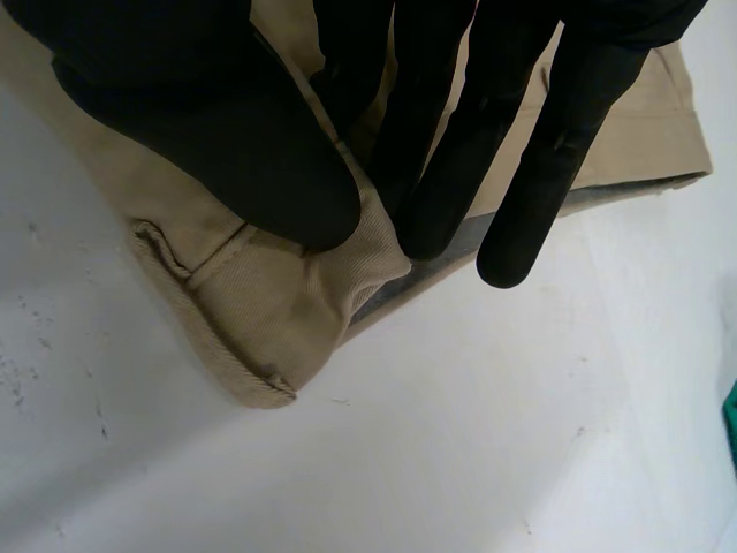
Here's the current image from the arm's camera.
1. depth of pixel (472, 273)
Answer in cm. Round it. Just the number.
18
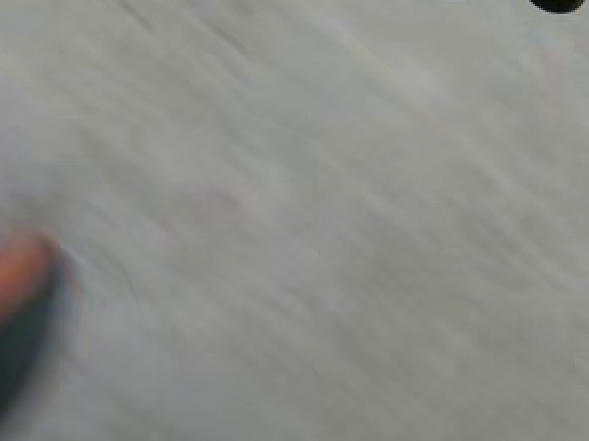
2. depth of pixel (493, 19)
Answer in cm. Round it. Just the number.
70
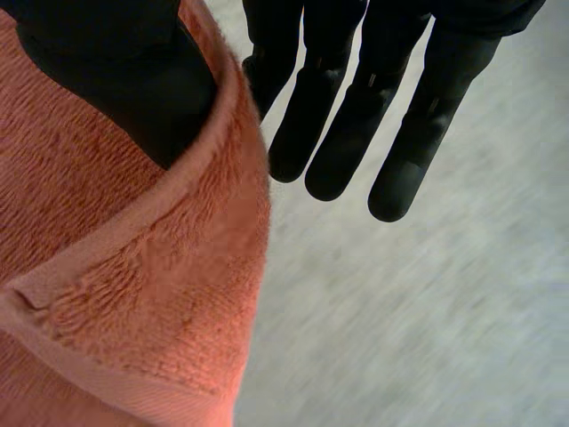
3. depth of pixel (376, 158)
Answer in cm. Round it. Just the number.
65
